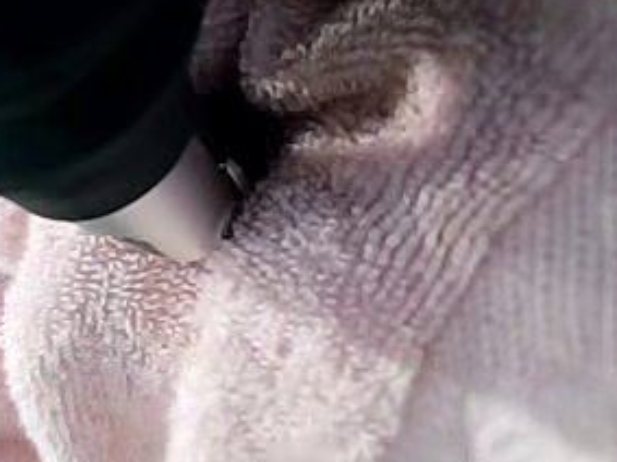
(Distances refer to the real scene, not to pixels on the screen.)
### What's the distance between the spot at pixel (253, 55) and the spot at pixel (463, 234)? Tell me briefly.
It comes to 3.5cm.

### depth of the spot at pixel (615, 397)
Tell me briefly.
Close to 9.5cm.

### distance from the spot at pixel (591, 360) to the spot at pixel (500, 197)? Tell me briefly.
2.7cm or so.

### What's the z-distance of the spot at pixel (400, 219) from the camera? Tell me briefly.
9.0cm, roughly.

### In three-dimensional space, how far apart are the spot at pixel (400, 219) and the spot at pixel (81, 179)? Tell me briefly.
It's about 4.0cm.

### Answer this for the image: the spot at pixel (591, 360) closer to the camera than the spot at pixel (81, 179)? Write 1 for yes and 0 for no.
0

